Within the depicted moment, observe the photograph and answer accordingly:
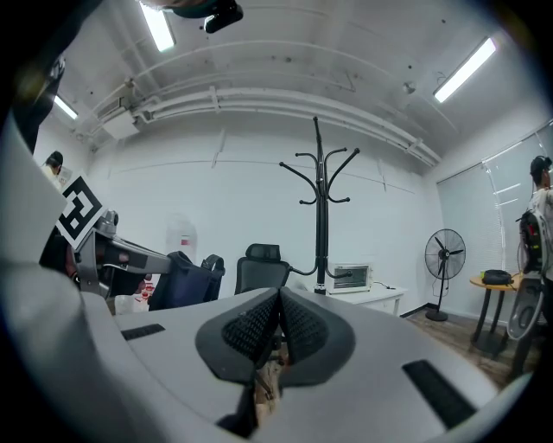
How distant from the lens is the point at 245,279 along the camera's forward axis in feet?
4.025

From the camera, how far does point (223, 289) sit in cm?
134.5

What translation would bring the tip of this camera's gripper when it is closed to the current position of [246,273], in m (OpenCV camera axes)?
(-0.312, 0.453, 1.140)

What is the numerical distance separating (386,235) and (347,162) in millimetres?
1822

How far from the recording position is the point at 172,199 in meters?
1.467

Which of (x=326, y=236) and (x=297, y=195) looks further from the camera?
(x=297, y=195)

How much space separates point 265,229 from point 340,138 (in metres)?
1.996

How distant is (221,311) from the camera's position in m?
0.067

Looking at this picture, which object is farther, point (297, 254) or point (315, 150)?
point (315, 150)

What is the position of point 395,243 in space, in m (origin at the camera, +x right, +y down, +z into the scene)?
(1.816, 0.312, 1.623)

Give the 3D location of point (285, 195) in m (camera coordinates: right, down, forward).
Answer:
(0.089, -0.354, 1.605)

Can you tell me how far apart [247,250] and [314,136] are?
6.524ft

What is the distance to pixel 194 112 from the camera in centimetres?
146.4

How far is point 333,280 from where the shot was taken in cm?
98.7

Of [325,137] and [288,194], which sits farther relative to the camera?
[325,137]

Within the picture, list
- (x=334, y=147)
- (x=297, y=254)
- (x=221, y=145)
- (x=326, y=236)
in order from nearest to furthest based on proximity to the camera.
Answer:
(x=326, y=236) → (x=297, y=254) → (x=221, y=145) → (x=334, y=147)

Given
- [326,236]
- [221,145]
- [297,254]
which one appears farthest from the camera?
[221,145]

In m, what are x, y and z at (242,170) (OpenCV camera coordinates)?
(-0.474, -0.691, 1.618)

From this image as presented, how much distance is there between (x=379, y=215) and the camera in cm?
168.4

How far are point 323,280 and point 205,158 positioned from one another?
2029mm

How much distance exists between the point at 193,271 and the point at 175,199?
182.6 cm

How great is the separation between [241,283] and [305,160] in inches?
68.98

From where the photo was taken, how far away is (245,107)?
1.405 m

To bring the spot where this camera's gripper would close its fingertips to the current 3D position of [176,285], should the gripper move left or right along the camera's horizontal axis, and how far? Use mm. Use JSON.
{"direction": "left", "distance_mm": 164}

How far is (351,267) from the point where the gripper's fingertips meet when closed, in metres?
1.124

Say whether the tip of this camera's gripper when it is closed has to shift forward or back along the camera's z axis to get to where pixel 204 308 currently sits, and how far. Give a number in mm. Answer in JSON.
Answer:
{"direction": "back", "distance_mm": 39}

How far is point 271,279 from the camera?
117.1cm
